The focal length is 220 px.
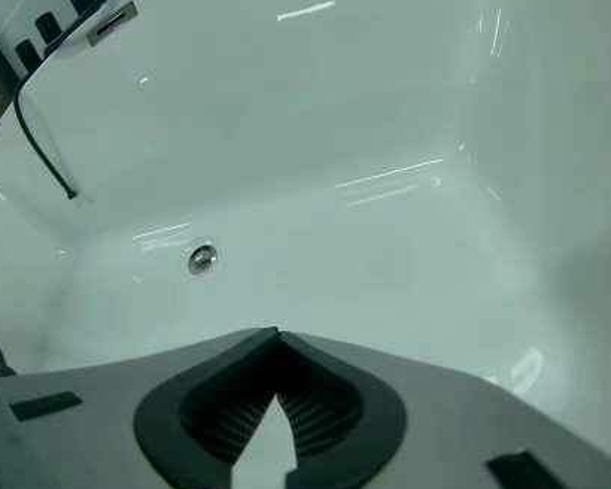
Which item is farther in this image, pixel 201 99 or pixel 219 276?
pixel 219 276

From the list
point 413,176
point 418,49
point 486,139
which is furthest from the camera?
point 413,176

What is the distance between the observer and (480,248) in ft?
1.040

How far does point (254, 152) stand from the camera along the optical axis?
1.217 feet

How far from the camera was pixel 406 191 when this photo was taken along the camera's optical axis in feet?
1.277

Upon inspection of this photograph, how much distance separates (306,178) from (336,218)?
0.098 metres

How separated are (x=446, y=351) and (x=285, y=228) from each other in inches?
12.45

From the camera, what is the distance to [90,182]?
0.366 metres

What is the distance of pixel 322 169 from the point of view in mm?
404

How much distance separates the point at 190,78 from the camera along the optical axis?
264mm

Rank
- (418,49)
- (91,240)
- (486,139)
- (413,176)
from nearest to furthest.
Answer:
(418,49), (486,139), (413,176), (91,240)

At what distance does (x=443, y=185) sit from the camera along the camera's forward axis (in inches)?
14.80

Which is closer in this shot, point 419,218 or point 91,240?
point 419,218

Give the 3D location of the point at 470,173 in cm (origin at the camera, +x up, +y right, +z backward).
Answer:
(11.9, 29.7, -34.7)

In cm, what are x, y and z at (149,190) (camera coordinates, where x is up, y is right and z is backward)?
(11.0, -32.7, -40.1)

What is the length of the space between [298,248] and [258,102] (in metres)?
0.249

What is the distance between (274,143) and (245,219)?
0.156 m

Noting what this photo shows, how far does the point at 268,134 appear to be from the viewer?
0.350 metres

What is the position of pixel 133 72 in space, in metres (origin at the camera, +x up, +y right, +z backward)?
(0.271, -0.271, -0.237)

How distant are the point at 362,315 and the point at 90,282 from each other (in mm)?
624

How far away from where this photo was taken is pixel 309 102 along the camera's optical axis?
12.39 inches

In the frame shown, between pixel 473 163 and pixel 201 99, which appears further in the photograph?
pixel 473 163

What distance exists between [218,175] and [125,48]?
10.81 inches
